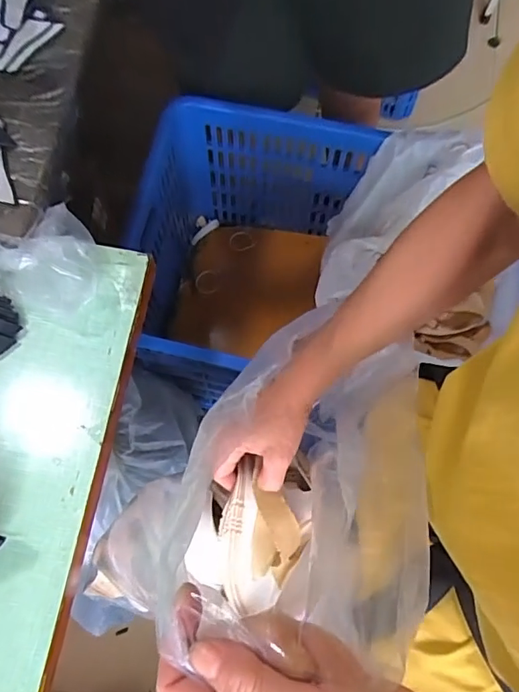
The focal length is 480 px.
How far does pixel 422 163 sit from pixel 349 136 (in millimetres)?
116

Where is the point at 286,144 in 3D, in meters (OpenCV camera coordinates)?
(0.040, -0.308, 0.833)

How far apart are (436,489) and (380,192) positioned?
0.626m

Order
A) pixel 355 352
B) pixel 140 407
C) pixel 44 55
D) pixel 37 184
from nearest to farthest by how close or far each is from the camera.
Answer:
pixel 355 352 < pixel 37 184 < pixel 44 55 < pixel 140 407

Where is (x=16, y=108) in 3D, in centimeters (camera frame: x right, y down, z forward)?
(-26.4, -24.8, 55.8)

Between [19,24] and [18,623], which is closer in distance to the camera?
[18,623]

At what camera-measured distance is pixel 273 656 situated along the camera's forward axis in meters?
0.183

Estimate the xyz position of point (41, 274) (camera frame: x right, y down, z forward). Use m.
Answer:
(-0.226, -0.068, 0.507)

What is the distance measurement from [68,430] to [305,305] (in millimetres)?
627

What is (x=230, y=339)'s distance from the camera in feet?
3.403

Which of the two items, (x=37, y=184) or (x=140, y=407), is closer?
(x=37, y=184)

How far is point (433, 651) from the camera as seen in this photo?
31.3cm

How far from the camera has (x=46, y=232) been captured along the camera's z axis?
1.727ft

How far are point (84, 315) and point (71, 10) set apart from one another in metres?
0.360

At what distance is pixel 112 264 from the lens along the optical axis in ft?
1.789

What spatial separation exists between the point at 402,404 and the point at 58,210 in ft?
1.320

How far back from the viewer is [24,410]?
19.13 inches

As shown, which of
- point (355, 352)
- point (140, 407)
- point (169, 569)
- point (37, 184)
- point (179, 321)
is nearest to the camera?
point (169, 569)

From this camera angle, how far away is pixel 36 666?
1.293 ft

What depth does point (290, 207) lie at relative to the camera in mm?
983

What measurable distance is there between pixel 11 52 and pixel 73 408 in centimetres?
39.7

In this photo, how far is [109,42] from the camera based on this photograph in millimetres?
1110

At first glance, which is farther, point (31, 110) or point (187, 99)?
point (187, 99)
